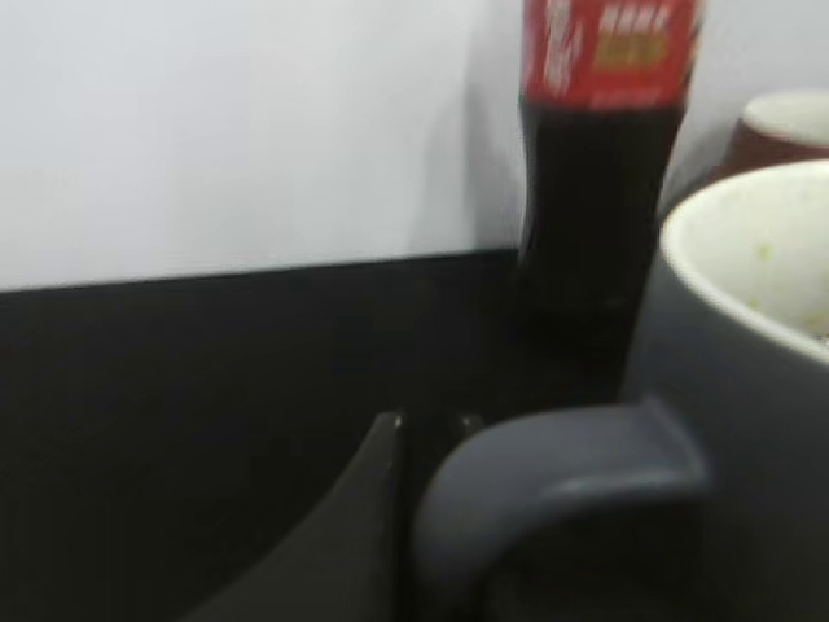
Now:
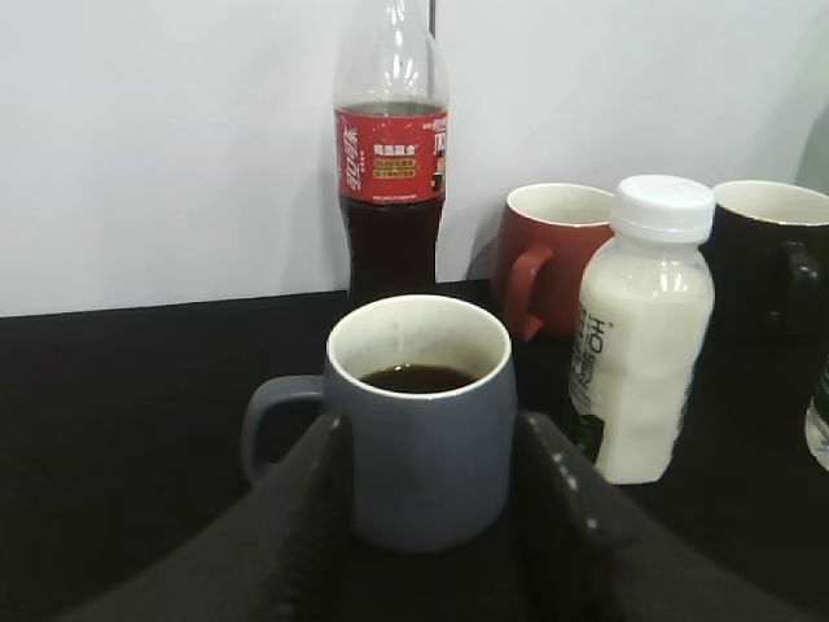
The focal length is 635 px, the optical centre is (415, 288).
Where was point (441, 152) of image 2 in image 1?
[696, 30]
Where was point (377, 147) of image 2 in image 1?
[607, 14]
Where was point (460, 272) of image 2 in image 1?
hidden
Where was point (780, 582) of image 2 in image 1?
out of view
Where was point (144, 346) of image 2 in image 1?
[241, 323]
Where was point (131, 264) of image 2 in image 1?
[222, 217]
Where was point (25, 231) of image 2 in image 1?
[90, 172]
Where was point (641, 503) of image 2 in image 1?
out of view
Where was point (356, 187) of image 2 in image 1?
[563, 83]
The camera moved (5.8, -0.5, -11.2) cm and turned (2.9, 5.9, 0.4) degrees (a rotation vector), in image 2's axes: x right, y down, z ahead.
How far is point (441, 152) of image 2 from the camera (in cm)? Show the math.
Same point in image 1: (696, 30)
Lens distortion: small
Without the rotation = (696, 30) rotated by (-2.9, -5.9, -0.4) degrees = (615, 74)
Parallax in x = 615 - 441 = 174 px
Pixels from centre = 615 - 415 = 200 px
Depth = (focal length × move right - pixels from centre × move ahead) / parallax = (635 × 5.8 - 200 × (-11.2)) / 174 = (3683 - (-2240)) / 174 = 5923 / 174 = 34.0 cm
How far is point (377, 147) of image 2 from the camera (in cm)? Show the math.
Same point in image 1: (607, 14)
Lens distortion: small
Without the rotation = (607, 14) rotated by (-2.9, -5.9, -0.4) degrees = (533, 57)
Parallax in x = 533 - 377 = 156 px
Pixels from centre = 533 - 415 = 118 px
Depth = (focal length × move right - pixels from centre × move ahead) / parallax = (635 × 5.8 - 118 × (-11.2)) / 156 = (3683 - (-1321.6)) / 156 = 5004.6 / 156 = 32.1 cm
